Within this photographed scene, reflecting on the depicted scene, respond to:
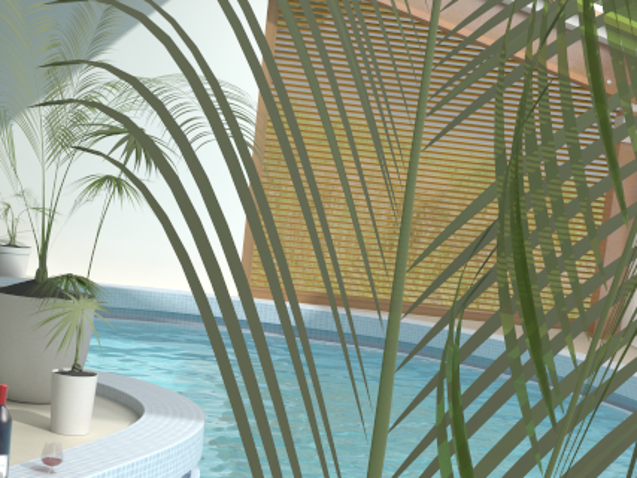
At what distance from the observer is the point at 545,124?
0.48m

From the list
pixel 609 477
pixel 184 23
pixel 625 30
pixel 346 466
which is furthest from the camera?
pixel 184 23

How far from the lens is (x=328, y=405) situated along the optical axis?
10.2 metres

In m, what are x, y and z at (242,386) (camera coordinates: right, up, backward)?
(-0.62, -1.19, -10.69)

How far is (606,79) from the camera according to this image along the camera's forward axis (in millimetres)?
14613

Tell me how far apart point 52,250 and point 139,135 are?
13.9 metres

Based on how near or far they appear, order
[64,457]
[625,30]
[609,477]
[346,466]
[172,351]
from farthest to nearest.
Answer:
1. [172,351]
2. [609,477]
3. [346,466]
4. [64,457]
5. [625,30]

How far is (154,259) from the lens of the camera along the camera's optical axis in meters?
14.7

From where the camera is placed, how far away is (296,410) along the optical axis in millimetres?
9899

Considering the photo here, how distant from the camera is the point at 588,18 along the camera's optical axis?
472 millimetres

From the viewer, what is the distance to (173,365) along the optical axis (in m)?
11.3

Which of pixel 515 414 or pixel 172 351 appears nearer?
pixel 515 414

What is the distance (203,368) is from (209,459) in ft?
11.2

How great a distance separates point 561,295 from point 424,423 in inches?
375

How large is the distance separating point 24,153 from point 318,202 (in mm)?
13916

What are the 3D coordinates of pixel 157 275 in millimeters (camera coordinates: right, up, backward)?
(-1784, -411, -14691)

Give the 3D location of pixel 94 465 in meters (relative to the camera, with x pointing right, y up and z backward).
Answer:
(-1.05, -1.06, -6.15)

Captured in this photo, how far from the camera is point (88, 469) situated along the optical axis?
19.8 ft

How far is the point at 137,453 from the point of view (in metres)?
6.48

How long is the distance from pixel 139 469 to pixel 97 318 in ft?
24.7

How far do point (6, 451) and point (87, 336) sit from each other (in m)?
2.33

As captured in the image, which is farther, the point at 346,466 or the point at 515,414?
the point at 515,414

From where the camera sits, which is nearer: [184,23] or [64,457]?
[64,457]
